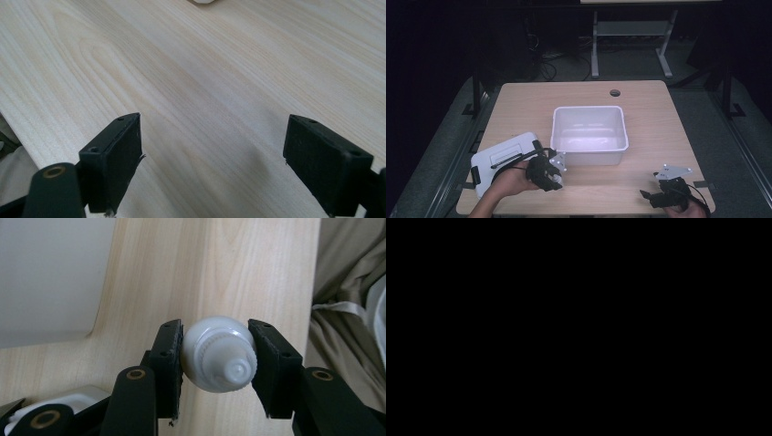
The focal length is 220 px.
Relative to the camera, the surface at x=328, y=334 is deeper than the surface at x=146, y=267 by 11.4 centimeters.
Between the surface at x=201, y=433 and the small white bottle at pixel x=219, y=354, the one more in the foreground is the small white bottle at pixel x=219, y=354.
Seen from the camera, the surface at x=250, y=374 lies at a depth of 7.6 centimeters.
